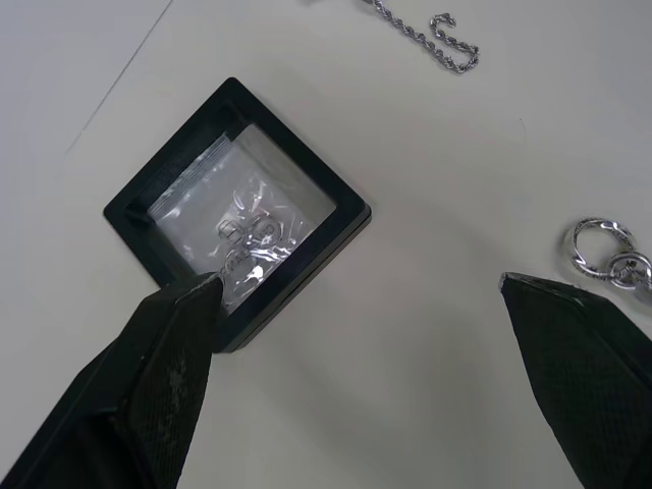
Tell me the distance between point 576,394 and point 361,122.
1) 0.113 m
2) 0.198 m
1
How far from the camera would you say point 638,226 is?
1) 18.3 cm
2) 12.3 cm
2
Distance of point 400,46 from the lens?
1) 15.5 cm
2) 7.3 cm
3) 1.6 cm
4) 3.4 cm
1
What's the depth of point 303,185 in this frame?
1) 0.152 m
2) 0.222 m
1
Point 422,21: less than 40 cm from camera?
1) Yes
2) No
1
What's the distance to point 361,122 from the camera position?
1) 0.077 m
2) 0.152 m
2
